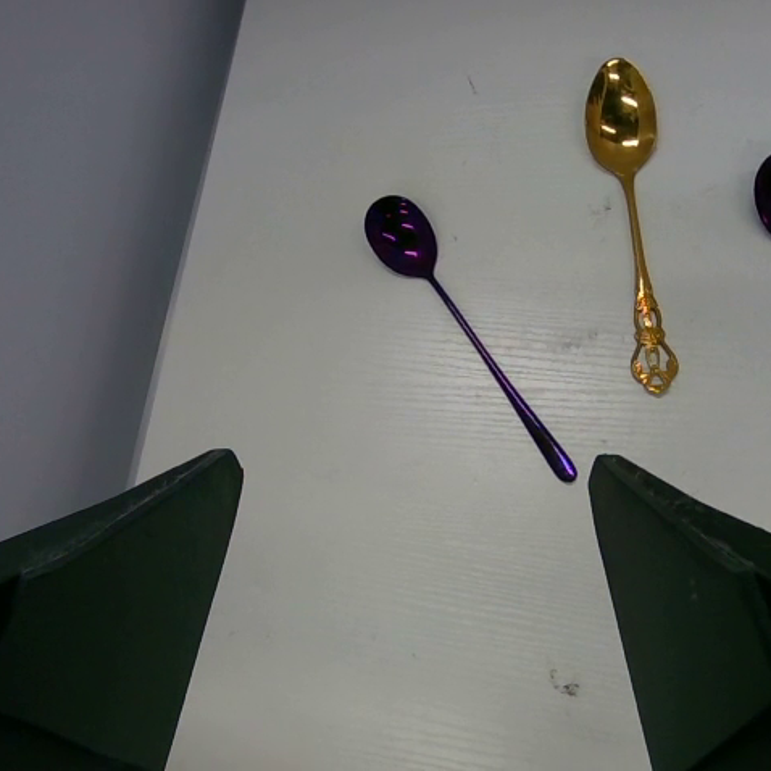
Which way should the gold spoon at pixel (x=621, y=105) slide to reach the farther side edge of the photo, left or right?
=> left
Someone faces the lens and wants the dark purple spoon at pixel (x=399, y=231). Starting from the gold spoon at pixel (x=621, y=105), which way should they reach, their right or left?
=> right
